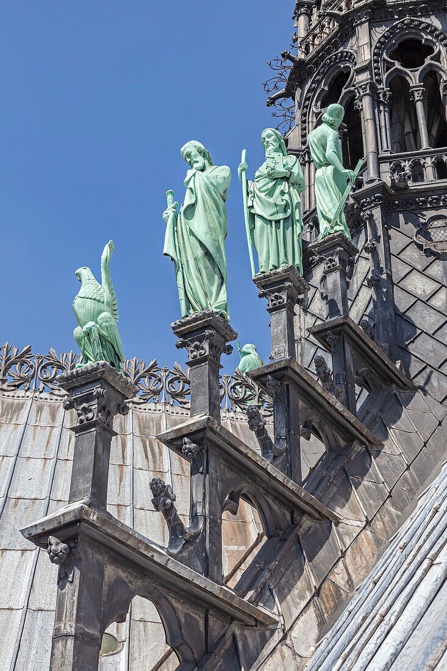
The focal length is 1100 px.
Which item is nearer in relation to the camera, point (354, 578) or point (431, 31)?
point (354, 578)

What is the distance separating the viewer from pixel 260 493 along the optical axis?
1412cm

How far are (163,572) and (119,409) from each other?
6.29 ft

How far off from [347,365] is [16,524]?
620 centimetres

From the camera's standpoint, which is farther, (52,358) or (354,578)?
(52,358)

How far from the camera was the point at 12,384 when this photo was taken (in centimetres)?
2233

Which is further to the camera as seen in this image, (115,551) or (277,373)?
(277,373)

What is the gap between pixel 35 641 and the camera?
16219 mm

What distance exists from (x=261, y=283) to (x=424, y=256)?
5.77m

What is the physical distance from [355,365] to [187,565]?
262 inches

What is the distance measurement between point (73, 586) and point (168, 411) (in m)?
11.6

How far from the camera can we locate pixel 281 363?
15.5 metres

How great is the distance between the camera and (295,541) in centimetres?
1421

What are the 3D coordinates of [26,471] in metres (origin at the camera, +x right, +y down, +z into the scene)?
(-3.59, 2.47, 20.12)

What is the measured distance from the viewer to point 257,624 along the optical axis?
1274 cm

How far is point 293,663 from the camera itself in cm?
1252

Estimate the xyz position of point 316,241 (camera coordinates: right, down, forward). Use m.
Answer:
(1.61, -1.61, 19.06)

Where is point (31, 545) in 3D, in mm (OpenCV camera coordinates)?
(-3157, 3452, 18156)

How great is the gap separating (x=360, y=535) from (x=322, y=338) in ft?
13.6

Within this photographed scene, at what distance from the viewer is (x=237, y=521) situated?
19609mm

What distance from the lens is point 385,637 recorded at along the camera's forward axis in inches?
351

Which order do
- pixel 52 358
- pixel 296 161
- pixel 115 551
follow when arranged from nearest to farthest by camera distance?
1. pixel 115 551
2. pixel 296 161
3. pixel 52 358

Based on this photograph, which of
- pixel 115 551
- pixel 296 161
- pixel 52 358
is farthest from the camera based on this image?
pixel 52 358
